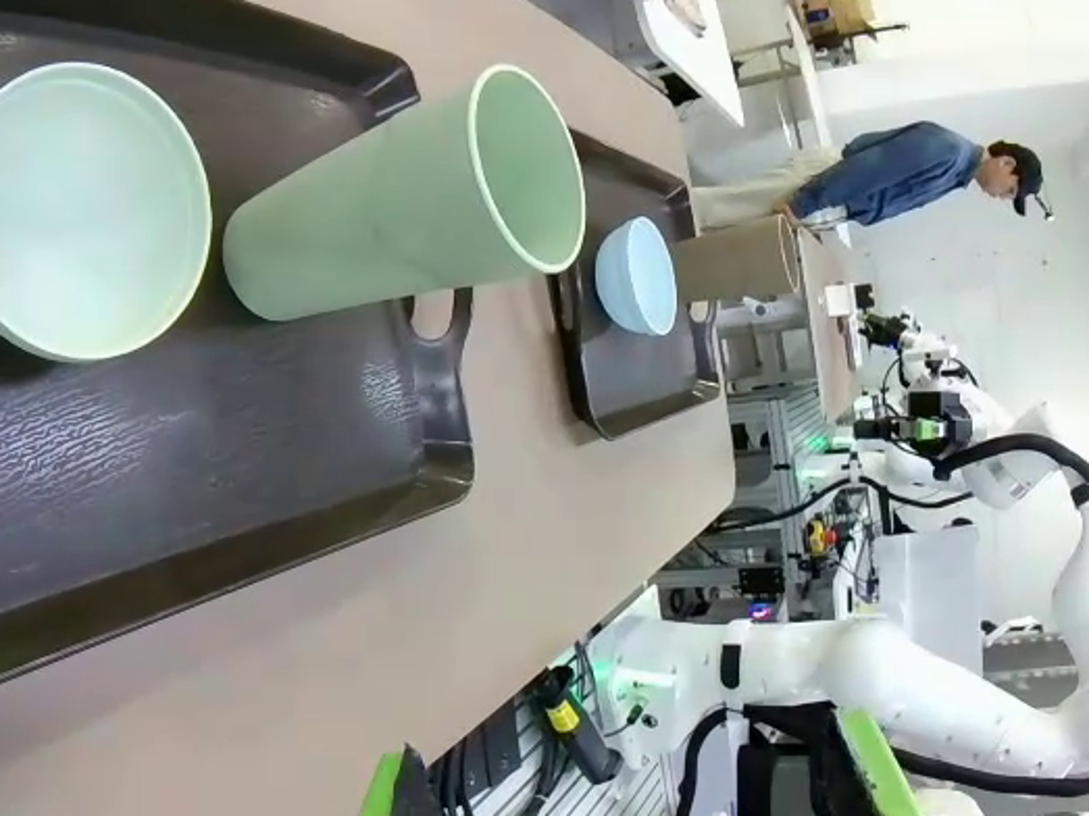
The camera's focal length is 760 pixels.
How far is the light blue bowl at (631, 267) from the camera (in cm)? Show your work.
Physical span ~ 11.5 cm
Edge pixels: (628, 222), (642, 334)
Span in the image = sqrt((642 - 628)**2 + (334 - 222)**2) = 113 px
Depth = focal length * physical span / span in the image = 760 * 11.5 / 113 = 77.3 cm
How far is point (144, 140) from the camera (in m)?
0.265
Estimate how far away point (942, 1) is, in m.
4.307
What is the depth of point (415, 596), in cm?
51.7
